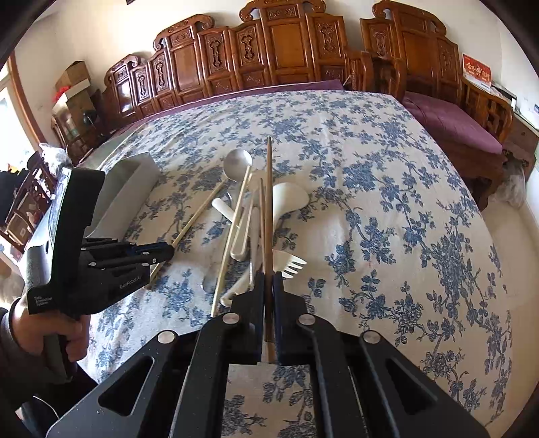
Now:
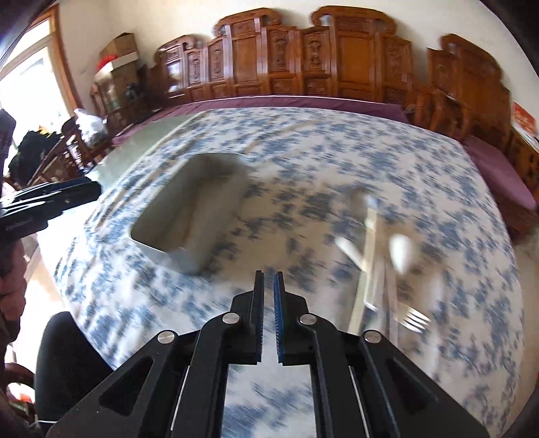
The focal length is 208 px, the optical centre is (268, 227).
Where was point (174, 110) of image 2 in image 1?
[127, 128]
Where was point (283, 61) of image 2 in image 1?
[219, 61]
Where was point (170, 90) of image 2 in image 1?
[123, 110]
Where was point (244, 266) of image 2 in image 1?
[141, 240]
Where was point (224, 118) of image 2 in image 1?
[157, 126]
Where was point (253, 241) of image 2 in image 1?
[151, 219]
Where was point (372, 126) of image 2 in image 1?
[289, 99]
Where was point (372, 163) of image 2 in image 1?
[275, 130]
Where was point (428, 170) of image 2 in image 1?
[341, 123]
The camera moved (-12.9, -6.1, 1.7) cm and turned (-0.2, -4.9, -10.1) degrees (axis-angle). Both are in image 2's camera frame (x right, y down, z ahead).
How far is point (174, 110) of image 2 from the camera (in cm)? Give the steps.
Match in image 1: (127, 128)
Lens distortion: too large to triangulate
Depth: about 132.8 cm
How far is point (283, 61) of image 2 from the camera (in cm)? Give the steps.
Match in image 1: (219, 61)
Lens distortion: too large to triangulate
Depth: about 99.3 cm
